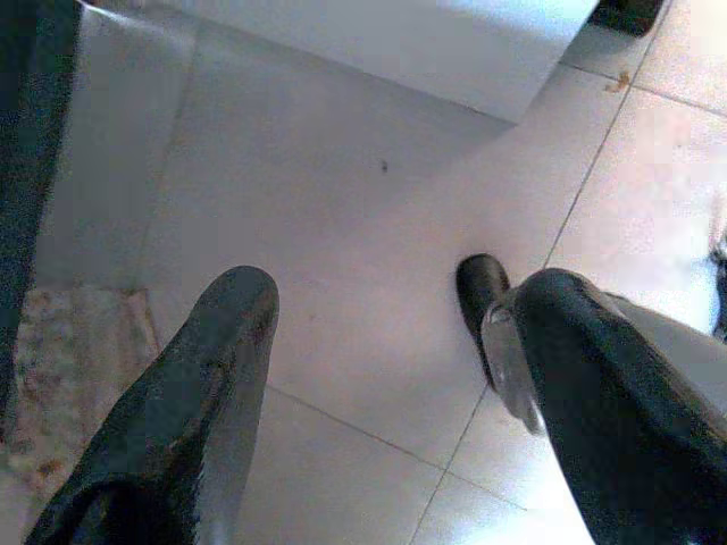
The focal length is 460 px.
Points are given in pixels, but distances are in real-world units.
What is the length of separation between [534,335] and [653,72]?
62.0cm

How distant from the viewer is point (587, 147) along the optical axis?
1.898 ft

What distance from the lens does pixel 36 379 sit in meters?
0.69

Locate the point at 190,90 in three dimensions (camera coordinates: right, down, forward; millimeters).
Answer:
(-260, -266, 677)

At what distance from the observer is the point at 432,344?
2.091 feet

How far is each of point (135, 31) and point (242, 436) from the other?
2.552 feet

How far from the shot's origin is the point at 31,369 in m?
0.70

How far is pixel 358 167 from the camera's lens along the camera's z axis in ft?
2.07

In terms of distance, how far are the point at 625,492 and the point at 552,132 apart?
58.9 centimetres

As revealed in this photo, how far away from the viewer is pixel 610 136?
57.8 centimetres

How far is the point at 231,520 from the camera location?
76 mm

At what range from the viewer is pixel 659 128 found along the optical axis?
56.7 centimetres

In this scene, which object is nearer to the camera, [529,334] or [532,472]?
[529,334]

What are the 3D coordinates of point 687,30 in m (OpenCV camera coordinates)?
(0.384, -0.289, 0.553)

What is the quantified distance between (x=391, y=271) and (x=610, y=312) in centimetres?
55.9

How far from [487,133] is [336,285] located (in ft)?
0.94

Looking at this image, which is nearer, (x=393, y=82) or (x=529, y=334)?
(x=529, y=334)

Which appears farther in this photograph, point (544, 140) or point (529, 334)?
point (544, 140)

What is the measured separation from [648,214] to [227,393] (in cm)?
64.0

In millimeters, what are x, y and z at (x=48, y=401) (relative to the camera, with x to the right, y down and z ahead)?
(-478, 195, 689)

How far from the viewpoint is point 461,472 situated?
64.4 cm
